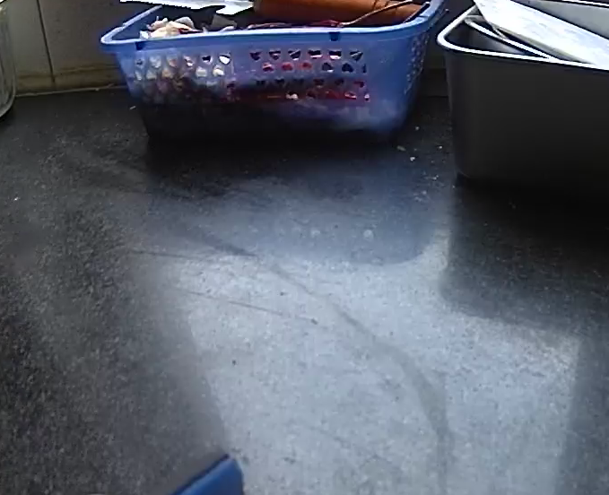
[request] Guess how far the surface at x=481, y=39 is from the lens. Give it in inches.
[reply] Around 9.9 inches.
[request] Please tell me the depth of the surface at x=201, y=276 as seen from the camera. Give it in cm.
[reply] 23.8 centimetres, roughly.
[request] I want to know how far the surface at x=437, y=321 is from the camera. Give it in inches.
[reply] Roughly 7.9 inches.
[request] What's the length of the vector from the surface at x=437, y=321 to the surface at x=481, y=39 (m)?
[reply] approx 0.118 metres
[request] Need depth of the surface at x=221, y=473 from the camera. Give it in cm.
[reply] 12.8 centimetres.
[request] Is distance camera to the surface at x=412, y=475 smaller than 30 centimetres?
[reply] Yes.
